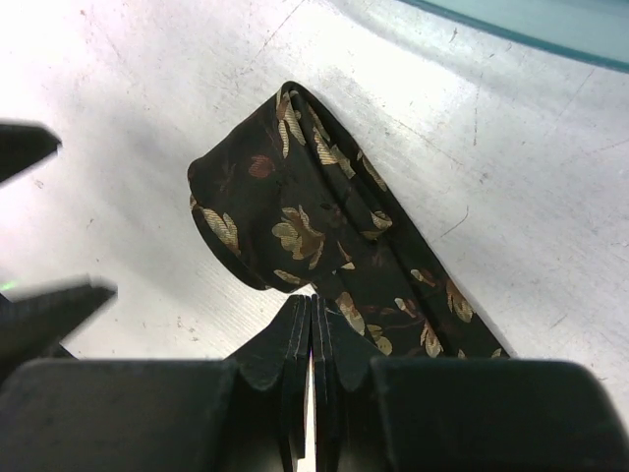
- What's the distance from my viewpoint to the surface at (322, 215) (centimetres)? Roughly is fine.
- In this image, the depth of the surface at (322, 215) is roughly 16 centimeters.
- Which one is more in the foreground, the surface at (462, 457) or the surface at (114, 170)?
- Between the surface at (462, 457) and the surface at (114, 170), the one more in the foreground is the surface at (462, 457).
- Please verify whether the lens is less than 40 centimeters from the surface at (200, 218). (yes/no)
- yes
- Do you think the surface at (291, 178) or the surface at (340, 59) is closer to the camera?
- Between the surface at (291, 178) and the surface at (340, 59), the lens is nearest to the surface at (291, 178).
